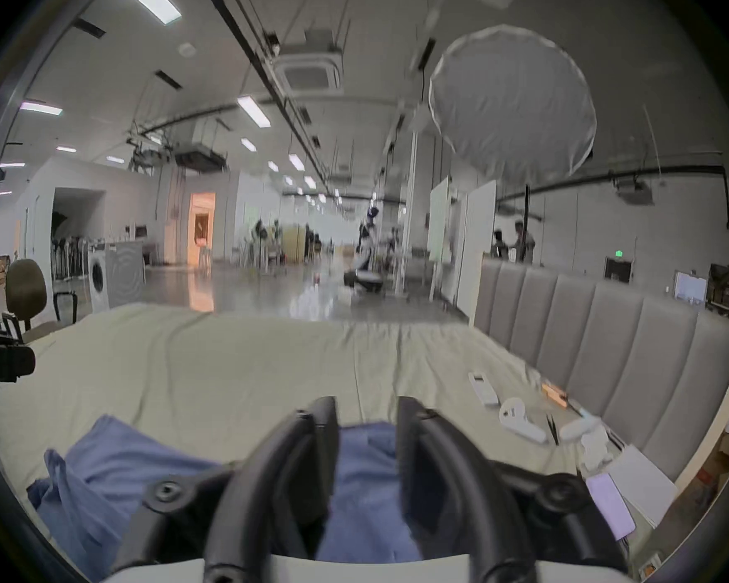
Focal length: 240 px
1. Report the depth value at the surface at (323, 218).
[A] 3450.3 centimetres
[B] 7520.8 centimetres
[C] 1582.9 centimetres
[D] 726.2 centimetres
[D] 726.2 centimetres
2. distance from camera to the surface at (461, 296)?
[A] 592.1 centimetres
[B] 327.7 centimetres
[B] 327.7 centimetres
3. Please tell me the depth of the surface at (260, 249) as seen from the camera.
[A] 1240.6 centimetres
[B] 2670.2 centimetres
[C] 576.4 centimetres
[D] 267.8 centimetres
[C] 576.4 centimetres
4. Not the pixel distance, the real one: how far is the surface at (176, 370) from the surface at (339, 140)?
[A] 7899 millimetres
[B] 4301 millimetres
[A] 7899 millimetres
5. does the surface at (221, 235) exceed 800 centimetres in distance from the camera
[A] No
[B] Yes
[A] No
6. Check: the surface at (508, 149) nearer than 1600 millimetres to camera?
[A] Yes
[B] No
[A] Yes
